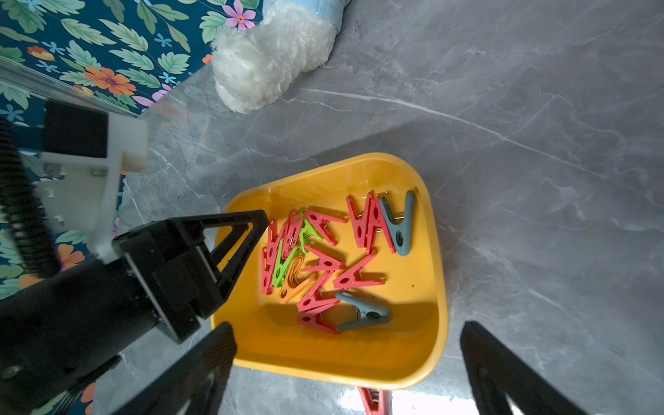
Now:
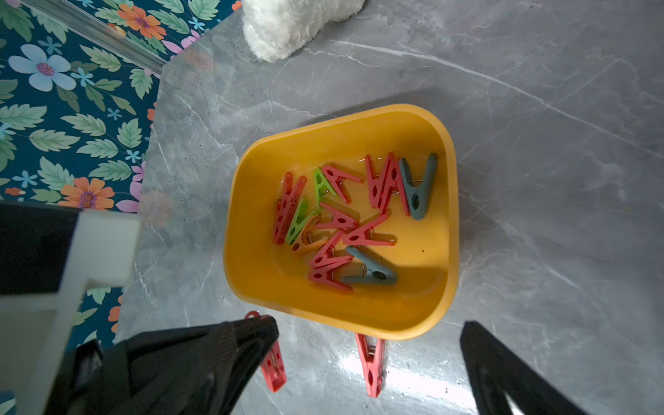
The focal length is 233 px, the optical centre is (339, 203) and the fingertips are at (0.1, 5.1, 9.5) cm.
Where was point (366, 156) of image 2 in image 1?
[347, 197]
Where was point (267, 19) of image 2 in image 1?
[239, 83]
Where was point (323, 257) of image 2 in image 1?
[311, 299]
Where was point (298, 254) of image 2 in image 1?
[287, 300]
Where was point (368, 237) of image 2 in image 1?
[358, 278]
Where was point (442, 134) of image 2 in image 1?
[413, 175]
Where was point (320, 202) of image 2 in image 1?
[305, 246]
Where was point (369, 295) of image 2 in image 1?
[365, 338]
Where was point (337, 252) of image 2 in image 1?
[325, 293]
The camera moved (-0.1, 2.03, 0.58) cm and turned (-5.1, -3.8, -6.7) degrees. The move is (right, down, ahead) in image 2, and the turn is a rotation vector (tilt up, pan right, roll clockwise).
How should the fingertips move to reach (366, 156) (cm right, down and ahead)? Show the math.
Match in image 1: (347, 197)
Lens distortion: small, but non-square pixels can throw off triangulation
Depth: about 25.2 cm
Right of the camera: about 2.9 cm
Down from the camera: about -4.7 cm
Offset = (right, down, depth) - fingertips = (2.9, -4.7, 25.2) - (0.1, 5.1, 9.5) = (2.8, -9.8, 15.7) cm
Between the fingers? no
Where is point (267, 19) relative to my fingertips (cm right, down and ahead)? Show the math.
Match in image 1: (239, 83)
Lens distortion: small, but non-square pixels can throw off triangulation
Depth: about 21.3 cm
Right of the camera: about -6.7 cm
Down from the camera: about -15.7 cm
Offset = (right, down, depth) - fingertips = (-6.7, -15.7, 21.3) - (0.1, 5.1, 9.5) = (-6.8, -20.8, 11.8) cm
Between the fingers? no
